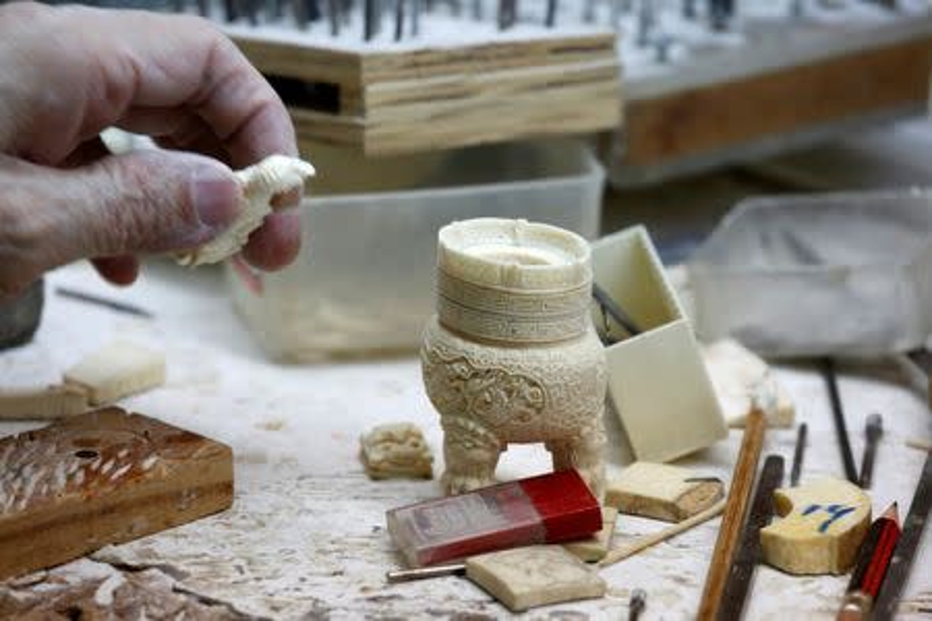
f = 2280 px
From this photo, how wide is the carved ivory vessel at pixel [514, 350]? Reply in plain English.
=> About 53mm across.
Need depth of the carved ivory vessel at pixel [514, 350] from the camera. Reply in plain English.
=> Around 661mm.
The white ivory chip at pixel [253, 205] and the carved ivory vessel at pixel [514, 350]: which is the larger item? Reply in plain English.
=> The carved ivory vessel is the larger one.
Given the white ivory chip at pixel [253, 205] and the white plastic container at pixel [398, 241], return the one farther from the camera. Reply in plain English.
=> The white plastic container is the farther one.
